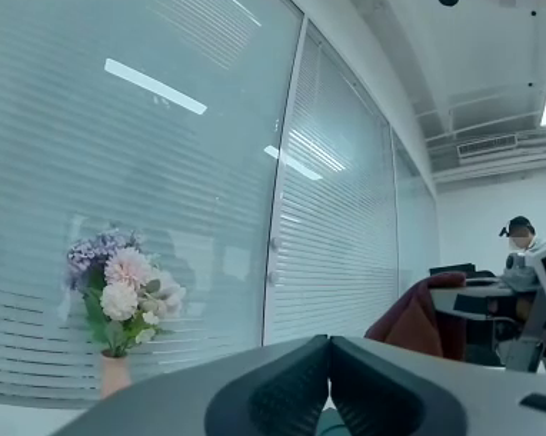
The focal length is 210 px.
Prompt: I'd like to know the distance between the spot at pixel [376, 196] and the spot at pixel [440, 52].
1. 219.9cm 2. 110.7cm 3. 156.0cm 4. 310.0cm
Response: 1

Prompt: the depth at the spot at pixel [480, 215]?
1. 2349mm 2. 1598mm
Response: 1

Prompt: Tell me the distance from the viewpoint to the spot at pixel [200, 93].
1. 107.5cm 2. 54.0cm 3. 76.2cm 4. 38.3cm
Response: 2

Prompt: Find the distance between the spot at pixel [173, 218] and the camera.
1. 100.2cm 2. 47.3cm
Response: 2

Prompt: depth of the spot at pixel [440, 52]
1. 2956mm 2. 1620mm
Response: 2

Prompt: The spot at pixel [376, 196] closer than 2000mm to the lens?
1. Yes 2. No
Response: 1

